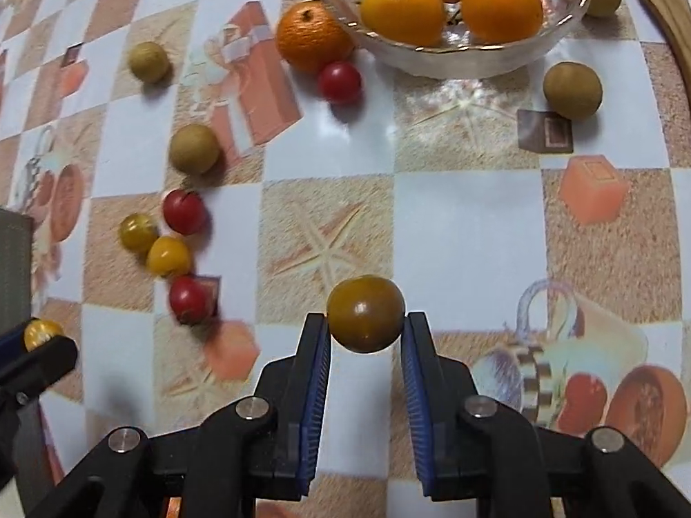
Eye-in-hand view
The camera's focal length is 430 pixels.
If the darker olive-yellow tomato located at 365,314 were picked up and set down right beside the red tomato located at 339,81, would it have moved mostly away from the camera or toward the camera? Answer: Away from the camera
Using a heat-style depth colormap where near is light and far is dark, would the darker olive-yellow tomato located at 365,314 or the red tomato located at 339,81 be the darker patch? Answer the darker olive-yellow tomato located at 365,314 or the red tomato located at 339,81. Answer: The red tomato
